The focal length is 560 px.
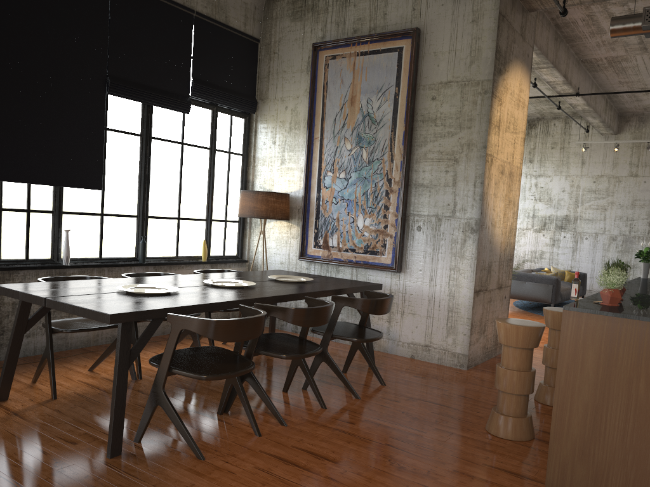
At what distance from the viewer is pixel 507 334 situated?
15.4ft

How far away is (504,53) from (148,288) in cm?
504

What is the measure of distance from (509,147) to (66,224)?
18.3ft

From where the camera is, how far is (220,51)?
8052 millimetres

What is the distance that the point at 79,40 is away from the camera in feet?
20.7

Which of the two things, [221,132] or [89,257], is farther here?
[221,132]

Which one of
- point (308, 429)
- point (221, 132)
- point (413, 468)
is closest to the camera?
point (413, 468)

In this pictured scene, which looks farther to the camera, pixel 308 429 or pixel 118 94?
pixel 118 94

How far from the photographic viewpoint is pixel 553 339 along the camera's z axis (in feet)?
18.8

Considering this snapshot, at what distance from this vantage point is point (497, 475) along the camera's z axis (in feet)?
13.1

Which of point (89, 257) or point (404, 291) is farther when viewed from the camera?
point (404, 291)

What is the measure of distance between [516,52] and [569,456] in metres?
5.35

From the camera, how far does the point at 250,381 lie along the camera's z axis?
475 cm

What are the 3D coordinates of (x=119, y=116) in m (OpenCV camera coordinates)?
(-2.53, -1.78, 6.92)

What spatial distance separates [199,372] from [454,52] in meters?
5.08

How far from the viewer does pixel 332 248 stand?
7938 mm

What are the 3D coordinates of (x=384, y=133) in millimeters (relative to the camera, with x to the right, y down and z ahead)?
(791, -1691, 7417)

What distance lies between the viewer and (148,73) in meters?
7.11

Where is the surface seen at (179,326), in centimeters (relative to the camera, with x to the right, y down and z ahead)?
(-101, 46, 394)

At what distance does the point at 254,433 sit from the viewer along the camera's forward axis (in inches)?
175

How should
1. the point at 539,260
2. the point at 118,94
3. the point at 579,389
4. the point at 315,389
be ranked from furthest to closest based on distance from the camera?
the point at 539,260 → the point at 118,94 → the point at 315,389 → the point at 579,389

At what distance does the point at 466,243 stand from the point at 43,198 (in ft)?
16.1

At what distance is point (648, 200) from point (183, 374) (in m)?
15.4
